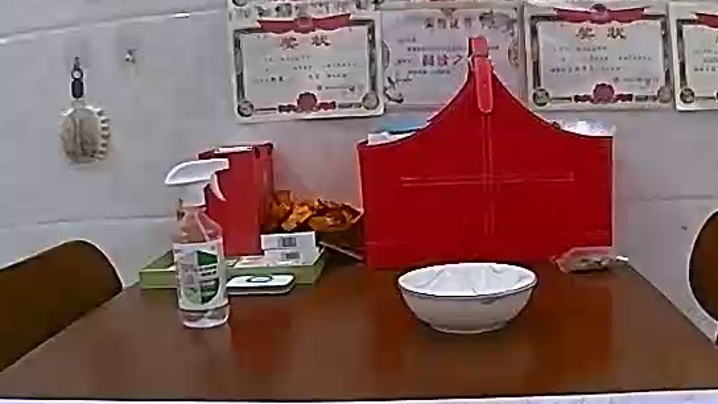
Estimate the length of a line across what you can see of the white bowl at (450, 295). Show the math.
Real size: about 15.1 cm
Opposite edges: (403, 297), (529, 297)
Apparent size = 529 - 403 = 126 px
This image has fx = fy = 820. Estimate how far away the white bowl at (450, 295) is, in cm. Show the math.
Distance from the camera = focal length * real size / apparent size = 820 * 15.1 / 126 = 98.3 cm
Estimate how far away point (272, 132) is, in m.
1.508
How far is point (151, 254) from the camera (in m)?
1.575
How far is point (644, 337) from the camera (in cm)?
93.2
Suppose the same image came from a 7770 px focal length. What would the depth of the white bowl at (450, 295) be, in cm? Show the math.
Distance from the camera = focal length * real size / apparent size = 7770 * 15.1 / 126 = 931.2 cm
